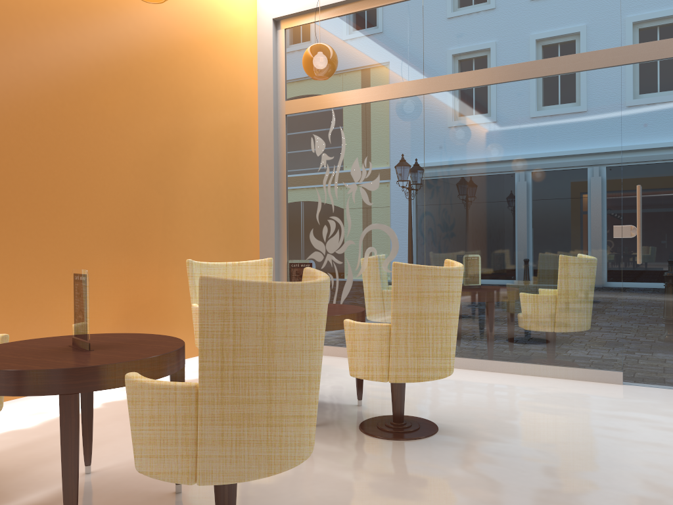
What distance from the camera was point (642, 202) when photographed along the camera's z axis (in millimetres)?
4491

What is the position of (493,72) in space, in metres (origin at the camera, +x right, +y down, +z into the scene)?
(1.36, -1.55, 5.03)

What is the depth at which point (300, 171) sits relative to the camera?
6059mm

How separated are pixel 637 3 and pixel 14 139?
4.66 metres

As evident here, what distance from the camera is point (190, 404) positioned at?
1809 millimetres

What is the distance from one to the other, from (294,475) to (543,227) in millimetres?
3088

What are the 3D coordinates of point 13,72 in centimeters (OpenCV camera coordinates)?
(-216, -121, 390)

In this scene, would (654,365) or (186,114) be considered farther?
(186,114)

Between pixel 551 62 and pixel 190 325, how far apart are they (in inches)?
152

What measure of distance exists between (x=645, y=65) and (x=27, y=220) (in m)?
4.67

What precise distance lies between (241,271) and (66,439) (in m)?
2.84

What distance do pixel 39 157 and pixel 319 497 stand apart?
3.04 meters

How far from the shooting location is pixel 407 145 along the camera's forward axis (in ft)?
17.9

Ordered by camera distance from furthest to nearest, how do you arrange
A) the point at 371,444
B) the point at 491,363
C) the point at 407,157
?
the point at 407,157 → the point at 491,363 → the point at 371,444

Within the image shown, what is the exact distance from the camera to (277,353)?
187 cm

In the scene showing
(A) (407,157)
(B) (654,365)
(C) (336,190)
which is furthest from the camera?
(C) (336,190)

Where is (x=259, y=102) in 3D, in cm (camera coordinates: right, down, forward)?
(-82, -159, 620)

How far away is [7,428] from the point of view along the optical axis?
3.60m

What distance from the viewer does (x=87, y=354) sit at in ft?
7.67

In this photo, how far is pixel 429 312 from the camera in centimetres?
319

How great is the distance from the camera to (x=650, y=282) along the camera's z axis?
447cm

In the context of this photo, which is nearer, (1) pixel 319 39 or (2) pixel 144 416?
(2) pixel 144 416

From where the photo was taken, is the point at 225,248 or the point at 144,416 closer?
the point at 144,416
